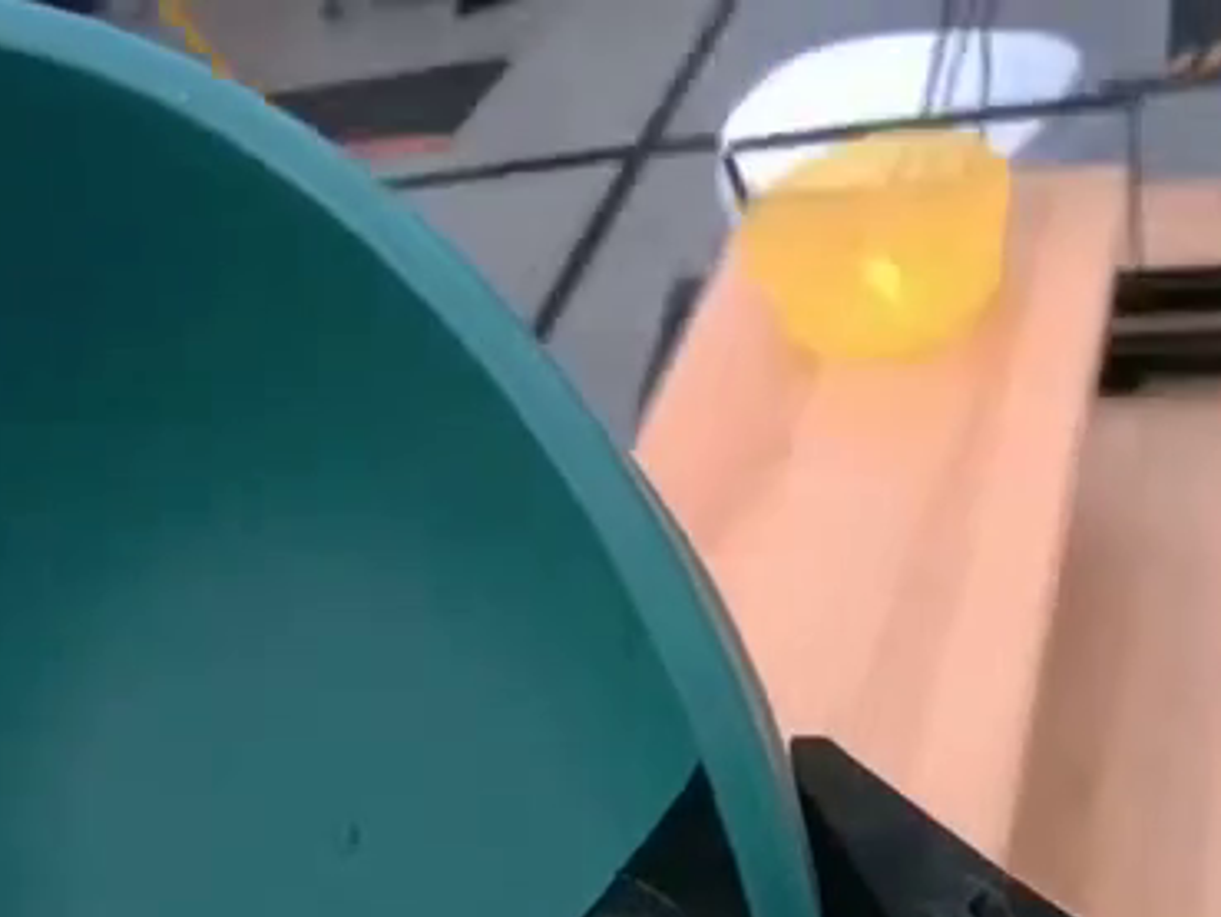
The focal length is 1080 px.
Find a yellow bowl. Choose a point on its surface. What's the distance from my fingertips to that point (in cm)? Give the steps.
Where the fingertips would meet: at (796, 793), depth ≈ 11.0 cm
Yellow bowl: at (875, 230), depth ≈ 49.6 cm
Forward = object depth − fingertip depth = 49.6 − 11.0 = 38.6 cm
Right of the fingertips ≈ 7.3 cm
Down from the fingertips ≈ -19.3 cm
Straight-line distance = √(forward² + right² + down²) = √(38.6² + 7.3² + (-19.3)²) = 43.8 cm
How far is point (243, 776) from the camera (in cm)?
14.4
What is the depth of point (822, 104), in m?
1.340
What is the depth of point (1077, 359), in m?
0.435
